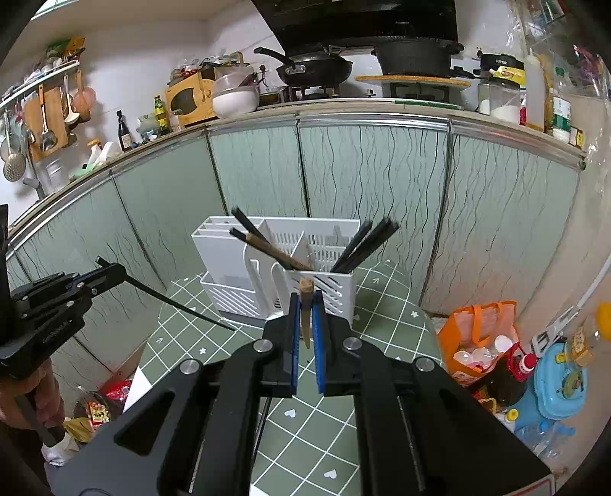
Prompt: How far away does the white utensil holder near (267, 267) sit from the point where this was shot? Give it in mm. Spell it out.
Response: three hundred five millimetres

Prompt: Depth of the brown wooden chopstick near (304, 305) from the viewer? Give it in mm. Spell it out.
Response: one hundred nineteen millimetres

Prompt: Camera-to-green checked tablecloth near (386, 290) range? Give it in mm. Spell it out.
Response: four hundred thirty-five millimetres

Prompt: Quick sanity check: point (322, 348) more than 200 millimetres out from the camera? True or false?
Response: false

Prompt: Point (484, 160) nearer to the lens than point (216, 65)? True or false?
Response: true

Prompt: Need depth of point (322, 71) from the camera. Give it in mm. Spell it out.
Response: seven hundred six millimetres

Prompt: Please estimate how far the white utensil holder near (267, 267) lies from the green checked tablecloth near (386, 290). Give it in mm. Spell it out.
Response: two hundred fifty-four millimetres

